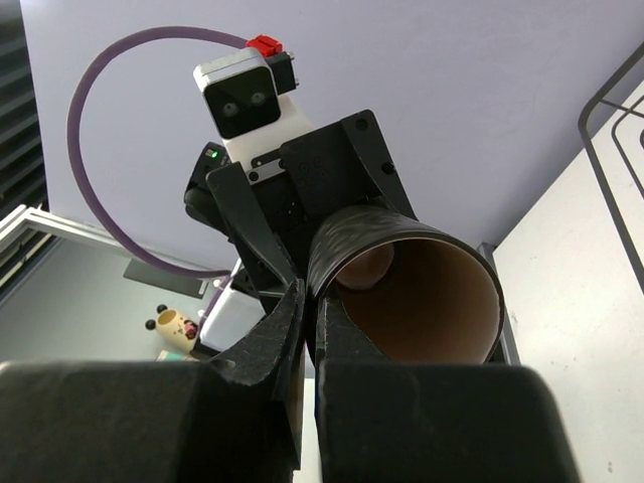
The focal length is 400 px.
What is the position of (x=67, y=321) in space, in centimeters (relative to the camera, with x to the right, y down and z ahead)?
(-178.6, 55.8, 266.5)

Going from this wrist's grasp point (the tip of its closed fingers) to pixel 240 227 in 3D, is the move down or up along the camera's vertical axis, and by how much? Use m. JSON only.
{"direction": "up", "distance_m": 0.024}

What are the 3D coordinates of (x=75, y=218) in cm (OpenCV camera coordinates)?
(-55.5, -4.5, 85.5)

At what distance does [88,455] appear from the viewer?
2.9 cm

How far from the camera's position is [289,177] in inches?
8.96

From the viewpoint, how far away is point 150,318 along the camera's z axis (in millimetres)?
2771

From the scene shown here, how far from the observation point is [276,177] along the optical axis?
0.229 metres

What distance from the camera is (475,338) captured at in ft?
0.506

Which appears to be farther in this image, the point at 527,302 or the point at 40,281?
the point at 40,281

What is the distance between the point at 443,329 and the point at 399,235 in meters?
0.061

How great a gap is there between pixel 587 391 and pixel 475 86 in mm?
428

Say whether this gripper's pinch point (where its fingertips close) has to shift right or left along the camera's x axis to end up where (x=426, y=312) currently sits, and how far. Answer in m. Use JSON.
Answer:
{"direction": "right", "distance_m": 0.049}

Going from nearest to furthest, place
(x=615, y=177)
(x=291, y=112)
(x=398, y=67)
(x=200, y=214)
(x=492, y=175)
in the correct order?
(x=291, y=112), (x=200, y=214), (x=615, y=177), (x=398, y=67), (x=492, y=175)

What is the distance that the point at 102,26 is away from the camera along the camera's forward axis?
0.580 metres

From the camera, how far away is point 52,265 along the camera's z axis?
289.1 centimetres

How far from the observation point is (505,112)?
597 millimetres

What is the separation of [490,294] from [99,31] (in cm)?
68.5

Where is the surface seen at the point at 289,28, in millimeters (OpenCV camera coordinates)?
(-57, -297, 552)

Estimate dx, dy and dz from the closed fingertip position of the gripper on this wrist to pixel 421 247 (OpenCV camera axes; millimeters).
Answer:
(49, -15, 40)

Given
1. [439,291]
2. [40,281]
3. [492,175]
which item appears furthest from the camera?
[40,281]

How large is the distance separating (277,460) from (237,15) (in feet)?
1.989

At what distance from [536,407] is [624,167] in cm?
58.8

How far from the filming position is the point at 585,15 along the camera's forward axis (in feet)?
1.648

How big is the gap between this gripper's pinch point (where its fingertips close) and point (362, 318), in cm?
4.9

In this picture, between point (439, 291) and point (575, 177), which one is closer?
point (439, 291)

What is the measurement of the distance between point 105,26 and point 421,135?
0.507 m

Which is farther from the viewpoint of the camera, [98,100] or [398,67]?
[98,100]
